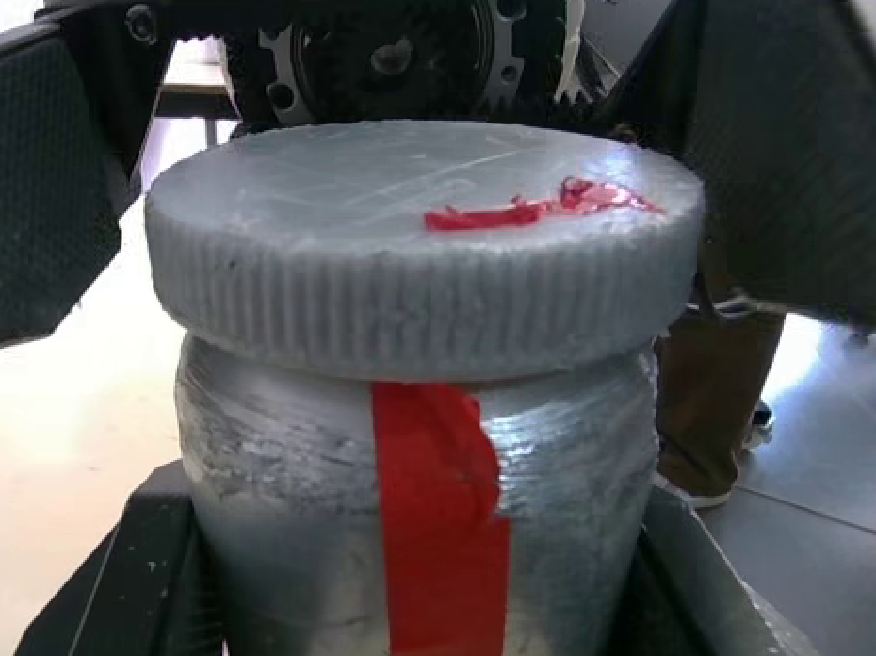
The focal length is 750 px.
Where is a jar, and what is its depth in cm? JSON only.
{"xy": [421, 592], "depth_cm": 6.1}
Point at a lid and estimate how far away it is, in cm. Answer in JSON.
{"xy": [421, 247], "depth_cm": 5.2}
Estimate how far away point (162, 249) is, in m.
0.061
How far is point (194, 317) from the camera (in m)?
0.060
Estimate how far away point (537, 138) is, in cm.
7.6
